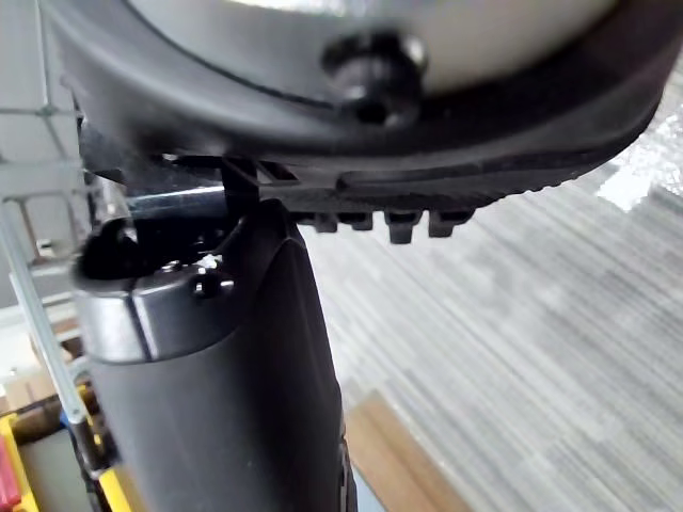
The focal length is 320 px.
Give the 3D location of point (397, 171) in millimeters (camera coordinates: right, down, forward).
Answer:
(10, -18, 66)

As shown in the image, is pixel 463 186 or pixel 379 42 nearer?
pixel 379 42

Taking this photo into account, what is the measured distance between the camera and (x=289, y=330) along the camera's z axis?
0.064 metres

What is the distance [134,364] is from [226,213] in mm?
29

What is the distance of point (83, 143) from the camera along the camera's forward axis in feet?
0.210

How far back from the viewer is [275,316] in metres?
0.060

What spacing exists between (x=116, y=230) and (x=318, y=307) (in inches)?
1.71

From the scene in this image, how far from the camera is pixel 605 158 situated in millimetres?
67

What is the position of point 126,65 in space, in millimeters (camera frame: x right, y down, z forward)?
(-33, -29, 48)

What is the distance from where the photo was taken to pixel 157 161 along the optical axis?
58 mm

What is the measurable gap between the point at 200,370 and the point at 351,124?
0.046 m

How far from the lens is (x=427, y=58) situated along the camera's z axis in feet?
0.160

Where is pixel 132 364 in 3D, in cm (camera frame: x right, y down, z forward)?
(-3.3, 1.6, 5.0)

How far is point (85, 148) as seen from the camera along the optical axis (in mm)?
64

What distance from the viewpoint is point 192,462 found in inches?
2.13

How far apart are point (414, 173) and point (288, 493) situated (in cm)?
7.1

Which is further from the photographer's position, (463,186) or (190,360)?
(463,186)

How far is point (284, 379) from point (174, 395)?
19mm

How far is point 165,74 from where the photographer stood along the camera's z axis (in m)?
0.048

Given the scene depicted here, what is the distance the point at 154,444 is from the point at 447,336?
74.0 cm

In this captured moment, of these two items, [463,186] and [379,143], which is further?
[463,186]
